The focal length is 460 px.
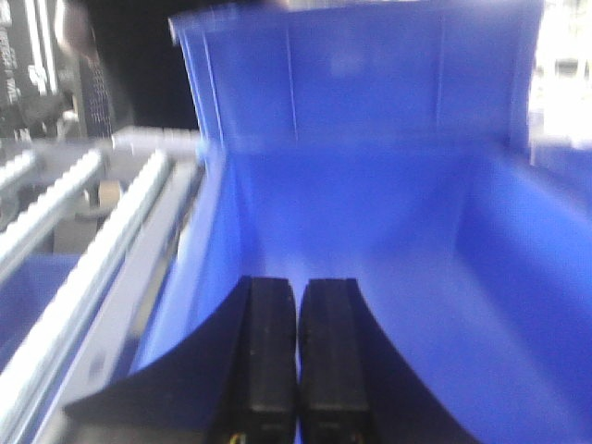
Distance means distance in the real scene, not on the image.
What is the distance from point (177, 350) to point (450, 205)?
58.4 centimetres

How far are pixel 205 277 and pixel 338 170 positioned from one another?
0.303m

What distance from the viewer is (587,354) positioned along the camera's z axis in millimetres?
387

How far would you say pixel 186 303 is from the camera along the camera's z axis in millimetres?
281

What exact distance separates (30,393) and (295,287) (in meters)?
0.301

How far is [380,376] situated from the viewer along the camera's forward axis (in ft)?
0.265

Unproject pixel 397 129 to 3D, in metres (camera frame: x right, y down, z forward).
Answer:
(0.146, -0.094, 0.592)

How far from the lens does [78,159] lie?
3.305ft

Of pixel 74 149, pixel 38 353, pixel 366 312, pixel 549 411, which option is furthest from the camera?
pixel 74 149

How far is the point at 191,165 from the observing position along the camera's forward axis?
0.897 m

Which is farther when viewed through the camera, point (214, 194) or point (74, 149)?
point (74, 149)

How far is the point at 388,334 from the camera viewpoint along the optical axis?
1.647ft

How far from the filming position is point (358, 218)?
0.620m

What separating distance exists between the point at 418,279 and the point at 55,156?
81.6cm

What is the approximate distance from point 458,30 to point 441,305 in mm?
330

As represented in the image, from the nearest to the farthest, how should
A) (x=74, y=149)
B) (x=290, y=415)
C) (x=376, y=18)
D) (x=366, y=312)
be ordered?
1. (x=290, y=415)
2. (x=366, y=312)
3. (x=376, y=18)
4. (x=74, y=149)

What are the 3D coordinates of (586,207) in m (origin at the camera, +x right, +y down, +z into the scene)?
(0.261, 0.004, 0.397)

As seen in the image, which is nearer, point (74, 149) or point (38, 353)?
point (38, 353)

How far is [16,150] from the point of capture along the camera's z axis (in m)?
0.996

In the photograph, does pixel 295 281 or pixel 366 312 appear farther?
pixel 295 281

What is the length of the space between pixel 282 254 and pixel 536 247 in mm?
313

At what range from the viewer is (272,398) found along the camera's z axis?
7.9 cm

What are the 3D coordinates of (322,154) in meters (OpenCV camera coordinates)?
(0.049, -0.061, 0.585)
